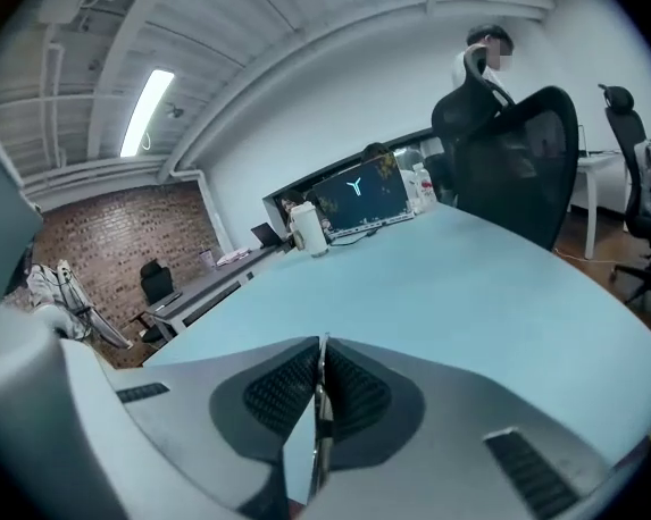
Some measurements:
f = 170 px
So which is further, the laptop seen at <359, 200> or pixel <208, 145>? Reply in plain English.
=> The more distant is pixel <208, 145>.
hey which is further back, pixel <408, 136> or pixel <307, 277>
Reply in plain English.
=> The farther one is pixel <408, 136>.
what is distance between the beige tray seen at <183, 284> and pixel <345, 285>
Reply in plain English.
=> I can't find the beige tray in this picture.
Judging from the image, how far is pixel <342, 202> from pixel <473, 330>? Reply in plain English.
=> Close to 620 mm.
